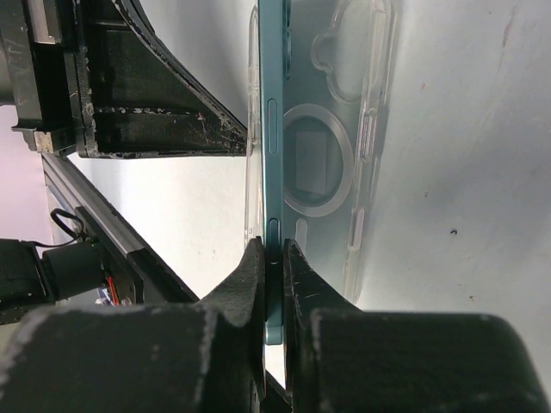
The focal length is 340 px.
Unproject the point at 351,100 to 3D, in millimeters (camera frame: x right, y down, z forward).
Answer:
(32, -48, 148)

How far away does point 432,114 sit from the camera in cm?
12.5

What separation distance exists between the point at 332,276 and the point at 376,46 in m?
0.110

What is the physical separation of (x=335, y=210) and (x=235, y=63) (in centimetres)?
10.5

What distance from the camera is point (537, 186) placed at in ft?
0.350

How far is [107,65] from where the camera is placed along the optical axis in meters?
0.158

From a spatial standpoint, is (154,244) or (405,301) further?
(154,244)

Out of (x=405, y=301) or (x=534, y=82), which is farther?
(x=405, y=301)

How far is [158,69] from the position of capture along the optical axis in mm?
165

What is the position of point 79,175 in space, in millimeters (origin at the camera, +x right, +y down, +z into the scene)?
(-308, -50, 514)

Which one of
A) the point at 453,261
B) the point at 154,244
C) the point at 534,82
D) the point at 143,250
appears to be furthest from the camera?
the point at 143,250

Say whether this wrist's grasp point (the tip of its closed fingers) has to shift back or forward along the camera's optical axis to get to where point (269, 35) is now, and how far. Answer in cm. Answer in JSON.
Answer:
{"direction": "back", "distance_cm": 4.6}

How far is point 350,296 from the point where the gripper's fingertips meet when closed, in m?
0.050

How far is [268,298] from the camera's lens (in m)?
0.084

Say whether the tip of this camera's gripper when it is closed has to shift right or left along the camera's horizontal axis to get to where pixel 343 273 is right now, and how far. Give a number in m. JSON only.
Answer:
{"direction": "right", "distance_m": 0.033}

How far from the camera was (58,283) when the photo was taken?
0.374 m

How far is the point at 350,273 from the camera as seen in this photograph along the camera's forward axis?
0.167 meters

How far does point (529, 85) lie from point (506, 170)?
0.027 metres

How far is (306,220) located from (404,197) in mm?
56

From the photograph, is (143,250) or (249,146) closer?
(249,146)

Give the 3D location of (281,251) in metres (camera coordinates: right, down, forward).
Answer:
(0.001, 0.016, 0.125)

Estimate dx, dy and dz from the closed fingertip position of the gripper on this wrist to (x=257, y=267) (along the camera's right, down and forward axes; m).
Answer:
(-0.006, 0.002, -0.042)

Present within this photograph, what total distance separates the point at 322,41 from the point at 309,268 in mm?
105

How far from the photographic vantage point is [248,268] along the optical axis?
0.106 meters

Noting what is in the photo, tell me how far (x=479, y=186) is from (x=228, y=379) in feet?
0.371

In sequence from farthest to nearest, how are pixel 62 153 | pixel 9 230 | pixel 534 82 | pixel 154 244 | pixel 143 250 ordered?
pixel 9 230, pixel 143 250, pixel 154 244, pixel 62 153, pixel 534 82

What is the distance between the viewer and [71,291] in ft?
1.271
